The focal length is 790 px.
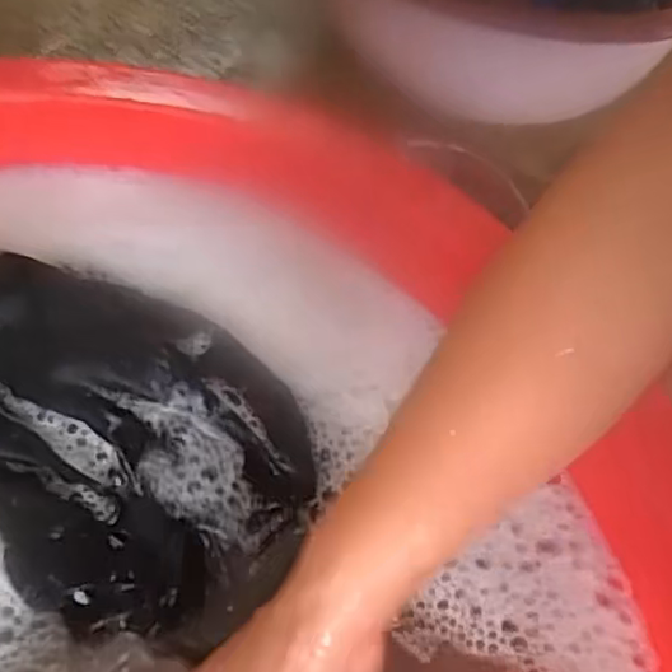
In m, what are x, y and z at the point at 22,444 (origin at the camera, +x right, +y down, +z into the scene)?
(-0.162, 0.054, 0.410)

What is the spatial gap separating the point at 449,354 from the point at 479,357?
1.3 cm

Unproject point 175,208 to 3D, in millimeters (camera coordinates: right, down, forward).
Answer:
(-101, -80, 479)

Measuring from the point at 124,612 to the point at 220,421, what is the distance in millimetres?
97

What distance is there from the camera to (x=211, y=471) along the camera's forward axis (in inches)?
16.45

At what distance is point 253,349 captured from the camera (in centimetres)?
44.7

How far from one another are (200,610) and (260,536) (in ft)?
0.14

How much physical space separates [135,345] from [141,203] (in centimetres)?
10.3

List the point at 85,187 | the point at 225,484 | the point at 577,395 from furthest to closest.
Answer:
the point at 85,187
the point at 225,484
the point at 577,395

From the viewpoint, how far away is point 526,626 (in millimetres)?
402

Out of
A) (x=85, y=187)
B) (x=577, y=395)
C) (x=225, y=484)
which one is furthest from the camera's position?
(x=85, y=187)

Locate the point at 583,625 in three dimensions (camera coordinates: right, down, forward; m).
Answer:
(0.111, 0.128, 0.403)

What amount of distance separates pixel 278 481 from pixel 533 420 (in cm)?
16.3

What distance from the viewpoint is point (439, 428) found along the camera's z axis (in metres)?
0.32

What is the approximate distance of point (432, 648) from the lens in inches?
15.63

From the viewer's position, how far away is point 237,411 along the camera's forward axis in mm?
425

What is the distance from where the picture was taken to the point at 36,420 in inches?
16.41

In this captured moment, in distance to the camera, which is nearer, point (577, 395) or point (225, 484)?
point (577, 395)

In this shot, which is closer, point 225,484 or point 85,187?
point 225,484

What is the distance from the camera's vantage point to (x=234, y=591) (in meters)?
0.41

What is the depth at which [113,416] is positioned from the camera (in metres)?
0.41

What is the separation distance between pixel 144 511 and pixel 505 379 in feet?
0.67
